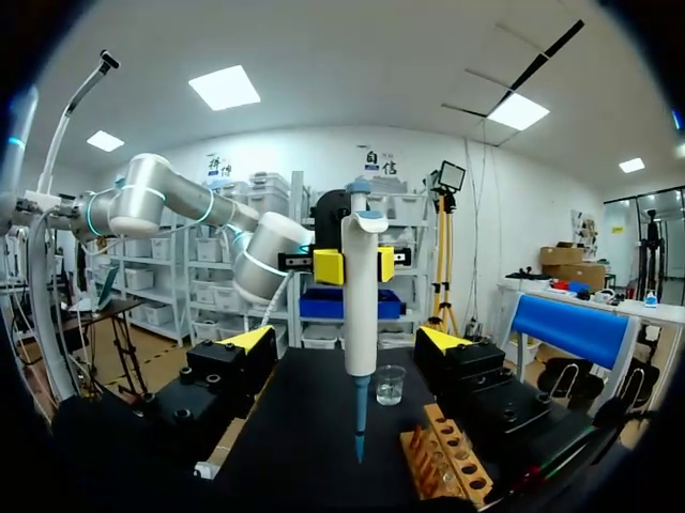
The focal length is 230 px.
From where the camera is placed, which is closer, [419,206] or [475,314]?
[419,206]

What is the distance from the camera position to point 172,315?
7.139 feet

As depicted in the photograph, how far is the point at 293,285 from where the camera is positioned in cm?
187.3

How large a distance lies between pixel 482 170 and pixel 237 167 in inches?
123.17

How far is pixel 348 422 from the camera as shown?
0.36m

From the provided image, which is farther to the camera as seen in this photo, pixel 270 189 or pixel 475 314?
pixel 475 314

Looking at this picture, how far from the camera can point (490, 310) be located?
7.934 ft

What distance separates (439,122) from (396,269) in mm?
1850

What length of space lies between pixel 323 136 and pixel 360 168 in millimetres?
604

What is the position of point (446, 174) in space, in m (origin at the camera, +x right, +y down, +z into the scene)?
(0.792, -0.596, 1.602)

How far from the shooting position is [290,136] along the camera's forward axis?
2432 mm

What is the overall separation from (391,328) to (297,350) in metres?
1.75

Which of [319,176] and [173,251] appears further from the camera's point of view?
[319,176]

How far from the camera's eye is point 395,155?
243.8 cm

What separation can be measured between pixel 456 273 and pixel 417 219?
990 millimetres

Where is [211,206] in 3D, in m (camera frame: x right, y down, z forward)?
(-0.382, -0.121, 0.546)

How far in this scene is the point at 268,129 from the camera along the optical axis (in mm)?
2432

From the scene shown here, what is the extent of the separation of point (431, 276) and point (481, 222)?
1.24 meters

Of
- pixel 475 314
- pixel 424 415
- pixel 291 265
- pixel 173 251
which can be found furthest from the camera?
pixel 475 314

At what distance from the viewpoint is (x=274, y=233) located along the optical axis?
38.6 centimetres

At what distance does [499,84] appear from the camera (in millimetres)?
1296

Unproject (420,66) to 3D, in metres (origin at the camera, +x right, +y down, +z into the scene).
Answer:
(0.609, -1.528, 1.348)

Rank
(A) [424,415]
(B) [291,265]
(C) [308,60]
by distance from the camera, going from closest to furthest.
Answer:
1. (B) [291,265]
2. (A) [424,415]
3. (C) [308,60]
